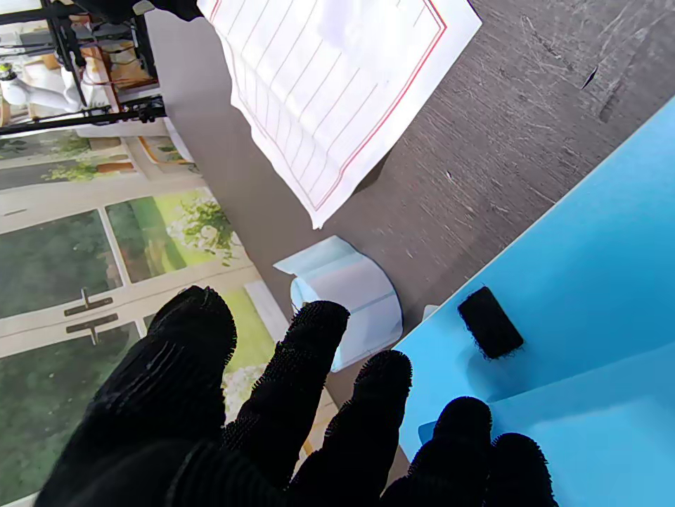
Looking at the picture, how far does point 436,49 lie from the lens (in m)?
0.205

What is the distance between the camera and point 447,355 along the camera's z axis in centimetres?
18.4

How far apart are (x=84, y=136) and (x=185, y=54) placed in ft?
1.462

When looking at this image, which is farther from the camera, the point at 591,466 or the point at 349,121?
the point at 349,121

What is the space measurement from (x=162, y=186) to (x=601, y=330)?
0.822 meters

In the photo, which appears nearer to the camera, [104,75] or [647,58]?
[647,58]

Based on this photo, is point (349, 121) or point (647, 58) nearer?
point (647, 58)

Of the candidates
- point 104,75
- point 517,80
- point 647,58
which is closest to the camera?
point 647,58

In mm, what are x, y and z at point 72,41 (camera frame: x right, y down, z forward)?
(-1210, -967, 1688)

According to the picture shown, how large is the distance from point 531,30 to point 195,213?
684 mm

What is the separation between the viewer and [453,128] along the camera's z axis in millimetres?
212

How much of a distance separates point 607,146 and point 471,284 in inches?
2.80

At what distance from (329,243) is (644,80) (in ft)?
0.840

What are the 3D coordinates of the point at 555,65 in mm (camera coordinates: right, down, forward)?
(84, -73, 160)

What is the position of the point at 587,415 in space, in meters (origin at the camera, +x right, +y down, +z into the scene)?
(0.124, 0.081, 0.198)

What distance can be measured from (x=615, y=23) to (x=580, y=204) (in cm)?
7.5

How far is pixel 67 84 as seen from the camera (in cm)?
203.9

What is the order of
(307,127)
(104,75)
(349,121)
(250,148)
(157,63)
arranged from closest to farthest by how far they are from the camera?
1. (349,121)
2. (307,127)
3. (250,148)
4. (157,63)
5. (104,75)

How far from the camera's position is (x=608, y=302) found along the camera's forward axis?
113 mm

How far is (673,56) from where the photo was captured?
130mm

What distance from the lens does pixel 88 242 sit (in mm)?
656

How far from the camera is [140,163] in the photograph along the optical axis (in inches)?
32.74

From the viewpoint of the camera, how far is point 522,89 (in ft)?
0.570
